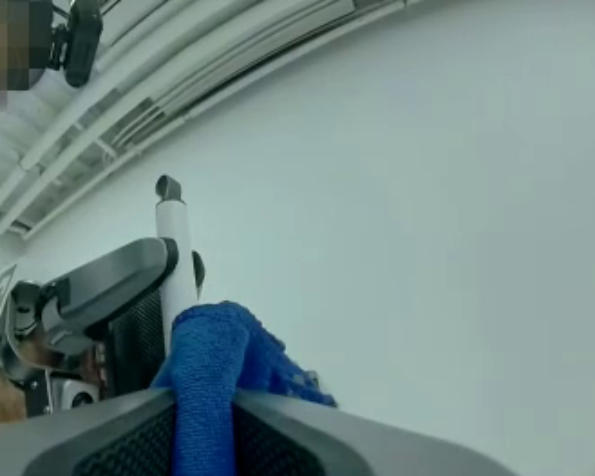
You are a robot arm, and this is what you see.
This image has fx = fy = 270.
Give me the range from the camera to the blue cloth at column 214, row 346. Answer in m. Reply in plain English.
Answer:
Around 0.096 metres.
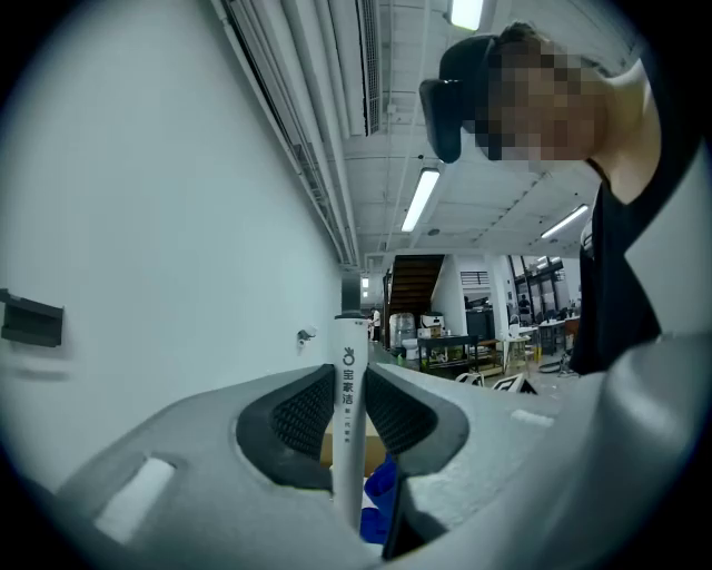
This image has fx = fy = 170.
Give me the range from the camera to the white toilet brush handle at column 348, row 345. Answer in m. Reply in plain English.
Answer:
Around 0.105 metres.
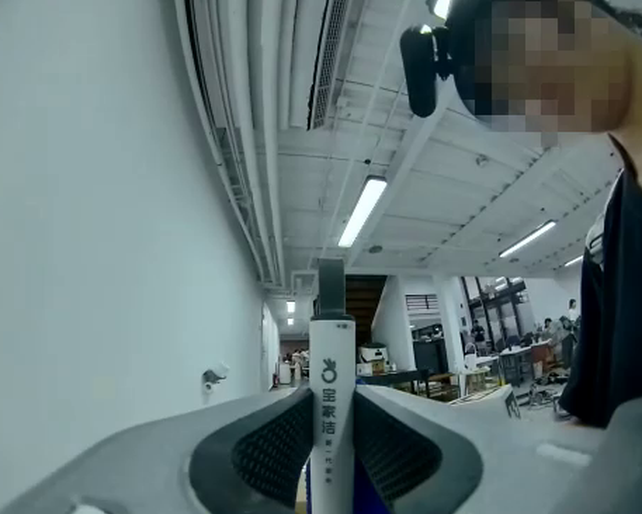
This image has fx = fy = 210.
Give me the range from the camera to the white handle at column 330, row 448. Answer in m. Reply in plain English.
Answer:
Around 0.085 metres.
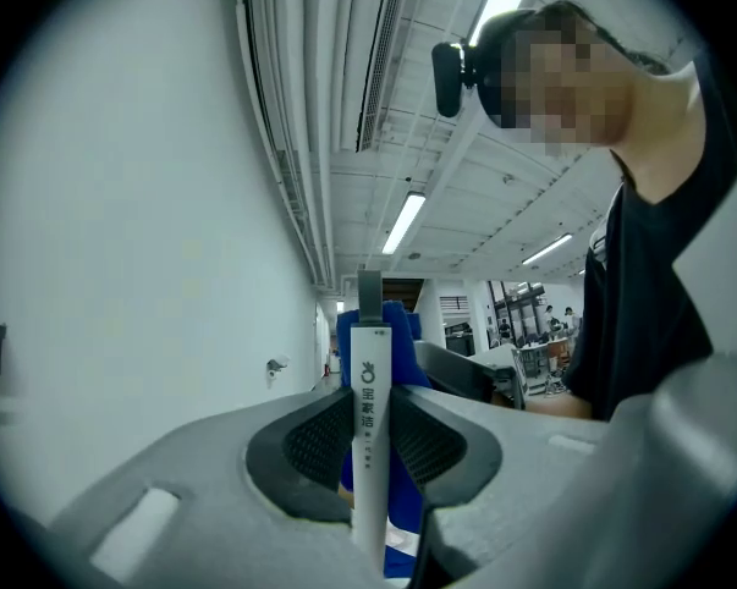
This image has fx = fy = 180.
Give me the range from the camera to the slim white plastic brush handle at column 368, row 395. Answer in m. Reply in plain English.
Answer:
Around 0.100 metres.
